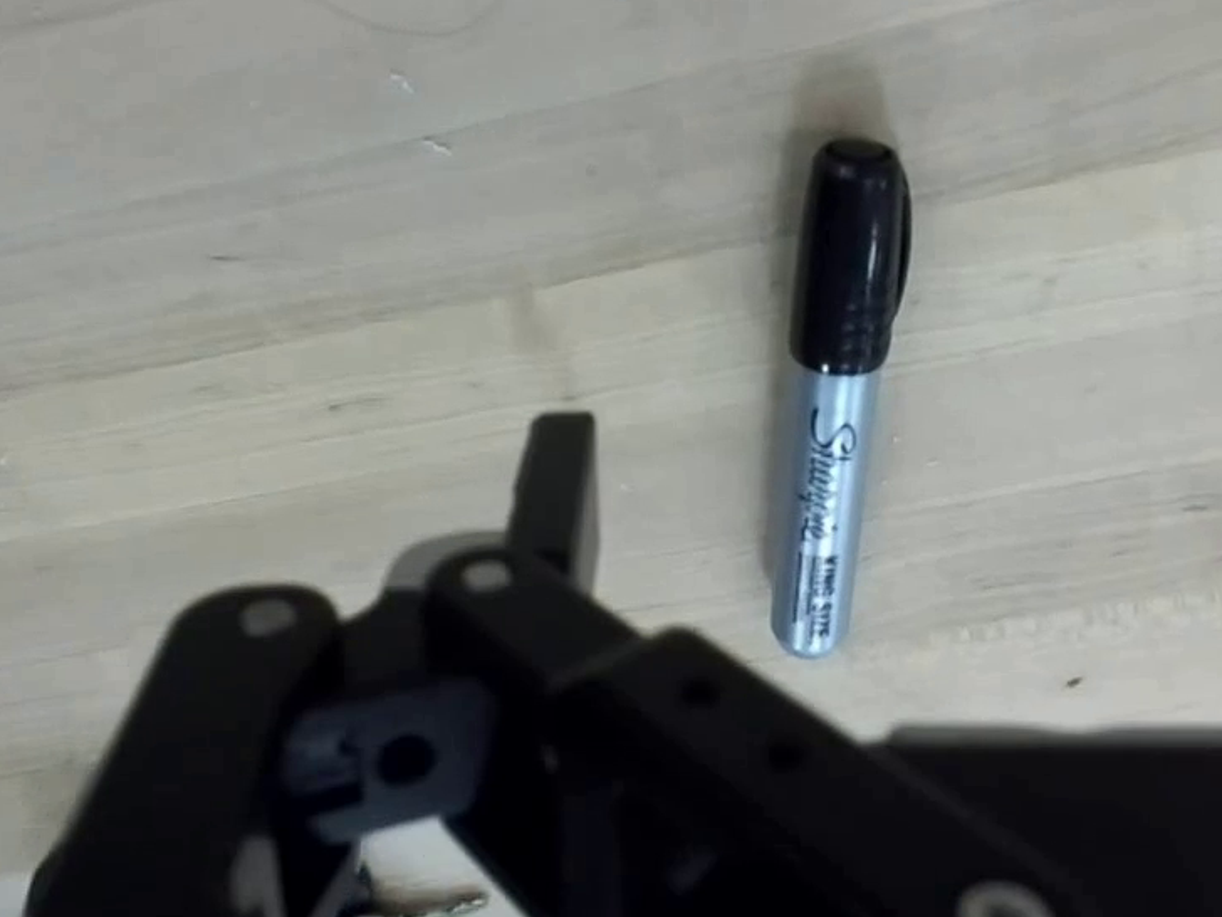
Q1. Please tell me the depth of the marker at (836, 413) as seen from the camera. Use inches.
A1. approximately 11.2 inches

Q2. I'm curious how wide the marker at (836, 413) is. Use inches.
A2. approximately 0.9 inches

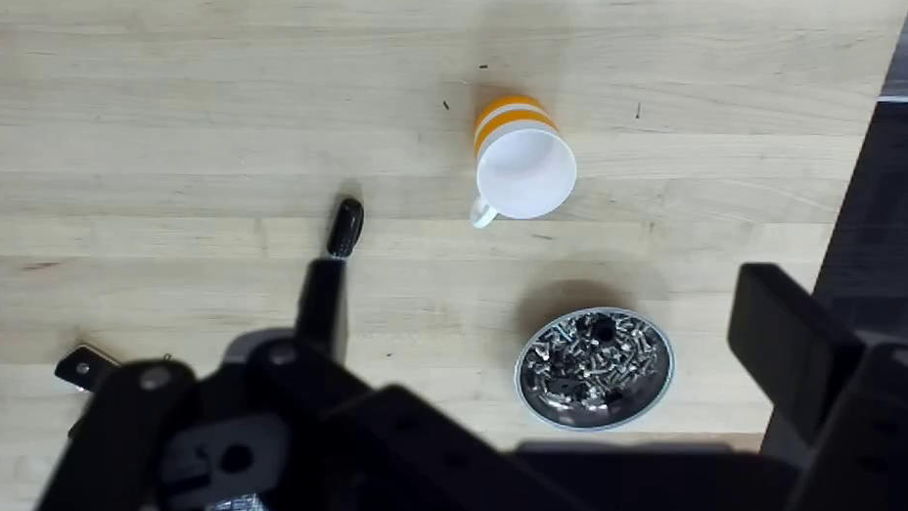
Q3. Please tell me the depth of the metal bowl at (638, 402) as seen from the camera. Use inches.
A3. approximately 27.4 inches

Q4. I'm curious how wide the metal bowl at (638, 402) is. Use inches.
A4. approximately 5.8 inches

